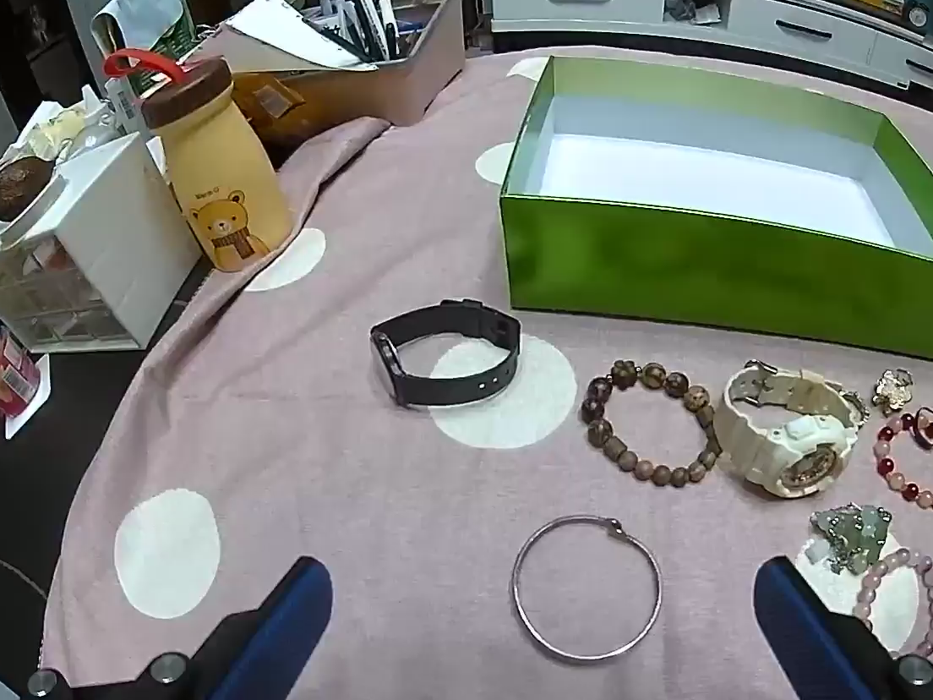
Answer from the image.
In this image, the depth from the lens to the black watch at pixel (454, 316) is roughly 0.26 m.
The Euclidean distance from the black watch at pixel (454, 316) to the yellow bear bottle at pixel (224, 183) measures 0.18 m.
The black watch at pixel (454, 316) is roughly 0.07 m across.
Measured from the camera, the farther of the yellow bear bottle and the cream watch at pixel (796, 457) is the yellow bear bottle.
